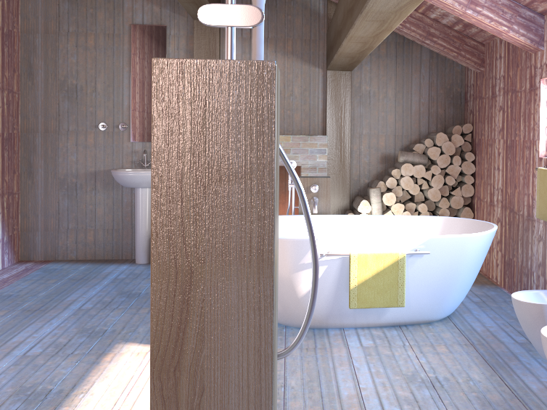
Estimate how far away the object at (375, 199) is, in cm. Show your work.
Edges: (374, 187), (376, 214)
Actual size ≈ 27.3 cm
Apparent size = √((376 - 374)² + (214 - 187)²) = 27 px
Focal length ≈ 640 px
Distance from the camera = focal length × actual size / apparent size = 640 × 27.3 / 27 = 647.1 cm
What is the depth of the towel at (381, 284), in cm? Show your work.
Edges: (349, 280), (405, 280)
Actual size ≈ 36.1 cm
Apparent size = 405 - 349 = 56 px
Distance from the camera = focal length × actual size / apparent size = 640 × 36.1 / 56 = 412.6 cm
